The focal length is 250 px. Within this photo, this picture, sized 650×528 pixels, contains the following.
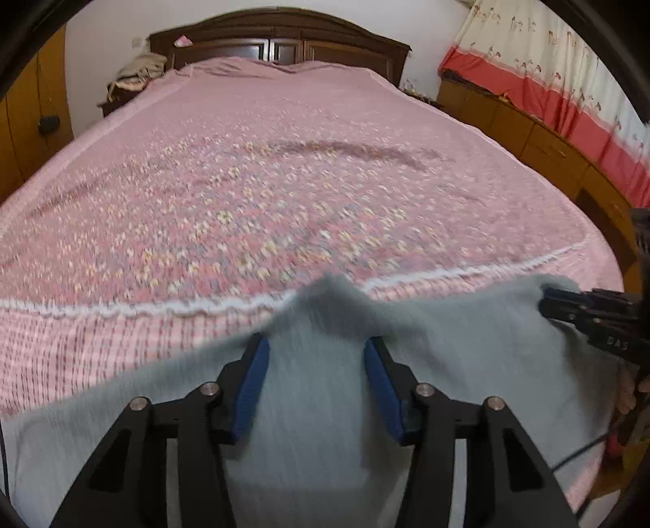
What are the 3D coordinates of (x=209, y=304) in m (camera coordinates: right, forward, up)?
(-0.055, 0.122, -0.015)

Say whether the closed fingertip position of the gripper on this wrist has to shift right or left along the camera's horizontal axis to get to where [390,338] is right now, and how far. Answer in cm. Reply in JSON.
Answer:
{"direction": "right", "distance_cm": 3.6}

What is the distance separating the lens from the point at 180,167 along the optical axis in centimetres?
20.7

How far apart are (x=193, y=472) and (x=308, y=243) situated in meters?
0.137

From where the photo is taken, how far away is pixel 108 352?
0.094 m

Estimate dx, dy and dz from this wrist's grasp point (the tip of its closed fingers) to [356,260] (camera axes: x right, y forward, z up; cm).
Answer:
(2.6, 2.1, 4.5)

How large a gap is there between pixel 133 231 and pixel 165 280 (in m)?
0.064

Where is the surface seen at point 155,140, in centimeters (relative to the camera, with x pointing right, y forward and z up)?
(-22.7, 26.5, 19.6)

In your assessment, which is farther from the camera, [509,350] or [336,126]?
[336,126]

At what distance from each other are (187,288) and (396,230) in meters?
0.146

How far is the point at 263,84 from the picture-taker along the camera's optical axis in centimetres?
72.4

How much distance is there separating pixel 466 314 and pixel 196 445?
14.3 centimetres

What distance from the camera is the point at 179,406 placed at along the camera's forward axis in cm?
6.7

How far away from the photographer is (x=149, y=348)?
0.101 m

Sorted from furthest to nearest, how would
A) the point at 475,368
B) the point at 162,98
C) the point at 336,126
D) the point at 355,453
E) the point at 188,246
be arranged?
the point at 162,98, the point at 336,126, the point at 188,246, the point at 475,368, the point at 355,453

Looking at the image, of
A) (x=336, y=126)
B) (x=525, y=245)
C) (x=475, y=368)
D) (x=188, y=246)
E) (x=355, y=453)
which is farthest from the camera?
(x=336, y=126)

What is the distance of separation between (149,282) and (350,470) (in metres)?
0.144

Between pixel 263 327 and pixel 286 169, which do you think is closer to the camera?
pixel 263 327

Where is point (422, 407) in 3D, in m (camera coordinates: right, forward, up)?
(0.034, 0.065, -0.041)

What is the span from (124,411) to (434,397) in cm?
10.2

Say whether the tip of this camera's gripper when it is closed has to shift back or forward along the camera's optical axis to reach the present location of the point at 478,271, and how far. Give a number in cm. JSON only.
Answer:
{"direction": "forward", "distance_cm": 3.0}

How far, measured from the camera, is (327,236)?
163mm

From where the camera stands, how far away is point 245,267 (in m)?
0.140

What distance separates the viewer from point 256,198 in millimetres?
183

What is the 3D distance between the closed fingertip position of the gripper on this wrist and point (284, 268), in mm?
44

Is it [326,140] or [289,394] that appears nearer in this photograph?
[289,394]

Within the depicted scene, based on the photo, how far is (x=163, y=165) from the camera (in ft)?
0.679
